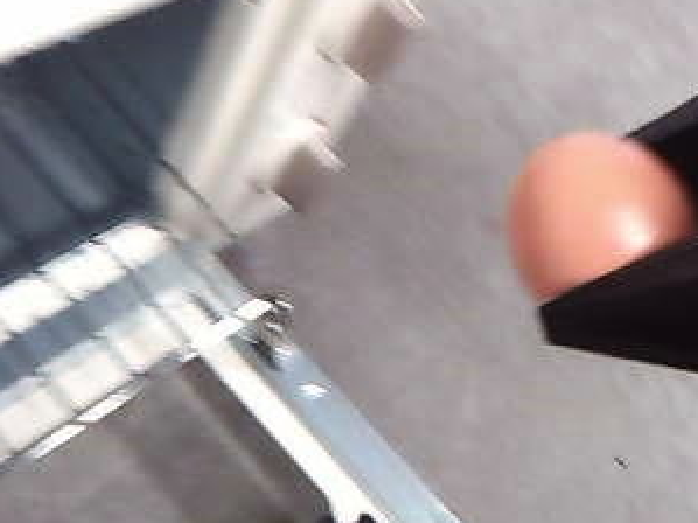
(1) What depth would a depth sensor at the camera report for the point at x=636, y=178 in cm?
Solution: 23.1 cm
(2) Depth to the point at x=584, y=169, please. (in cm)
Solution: 23.4 cm
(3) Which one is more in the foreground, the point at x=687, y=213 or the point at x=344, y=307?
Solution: the point at x=687, y=213
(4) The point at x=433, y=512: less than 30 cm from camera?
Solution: no
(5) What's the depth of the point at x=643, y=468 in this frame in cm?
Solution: 50.4 cm
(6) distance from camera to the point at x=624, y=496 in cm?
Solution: 49.1 cm
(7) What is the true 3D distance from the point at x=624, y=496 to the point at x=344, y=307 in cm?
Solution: 15.7 cm
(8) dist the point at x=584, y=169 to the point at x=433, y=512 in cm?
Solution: 24.2 cm
